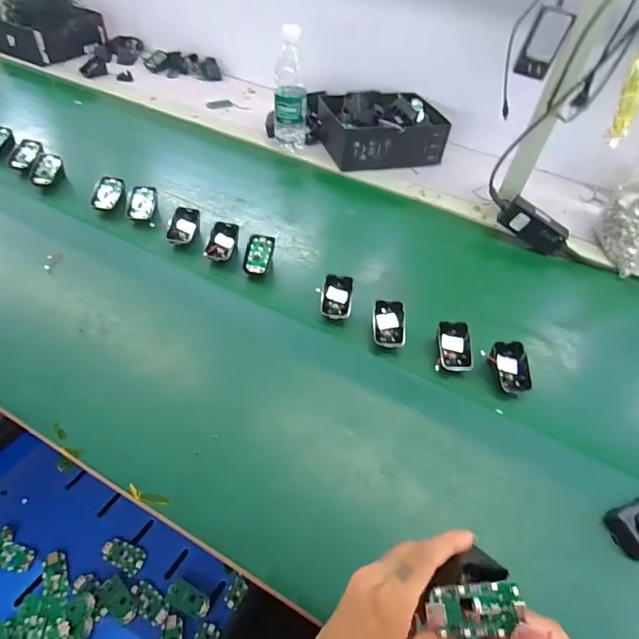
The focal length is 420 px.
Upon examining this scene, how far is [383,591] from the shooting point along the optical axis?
0.27m

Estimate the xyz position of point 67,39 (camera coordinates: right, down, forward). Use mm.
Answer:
(-696, -774, 1146)

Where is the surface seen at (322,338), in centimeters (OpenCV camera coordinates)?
(0.5, 2.8, 61.0)

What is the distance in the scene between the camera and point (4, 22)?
110.5cm

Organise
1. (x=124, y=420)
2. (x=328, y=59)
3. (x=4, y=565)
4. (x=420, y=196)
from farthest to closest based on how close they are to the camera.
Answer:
(x=328, y=59) → (x=420, y=196) → (x=4, y=565) → (x=124, y=420)

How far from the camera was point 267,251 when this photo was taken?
666 mm

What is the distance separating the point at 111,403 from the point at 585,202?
0.96m

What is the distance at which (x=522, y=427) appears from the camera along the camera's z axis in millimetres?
540

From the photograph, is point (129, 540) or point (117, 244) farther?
point (117, 244)

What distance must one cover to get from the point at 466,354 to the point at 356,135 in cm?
51.1

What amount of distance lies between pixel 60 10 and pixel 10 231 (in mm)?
822

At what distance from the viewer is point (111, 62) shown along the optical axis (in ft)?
3.83

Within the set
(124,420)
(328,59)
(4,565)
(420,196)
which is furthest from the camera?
(328,59)

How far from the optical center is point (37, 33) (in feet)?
3.60

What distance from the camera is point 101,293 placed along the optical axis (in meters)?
0.62

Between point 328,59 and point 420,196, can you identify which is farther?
point 328,59

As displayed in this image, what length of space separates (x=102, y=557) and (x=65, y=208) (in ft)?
1.94

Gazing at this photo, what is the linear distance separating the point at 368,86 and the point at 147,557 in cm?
111.0

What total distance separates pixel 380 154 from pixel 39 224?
659 mm

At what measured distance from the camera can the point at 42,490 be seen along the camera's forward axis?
658 millimetres

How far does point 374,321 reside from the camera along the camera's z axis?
590 millimetres

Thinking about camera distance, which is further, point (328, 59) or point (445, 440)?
point (328, 59)

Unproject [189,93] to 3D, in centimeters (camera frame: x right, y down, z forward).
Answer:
(-33.8, -58.7, 107.7)
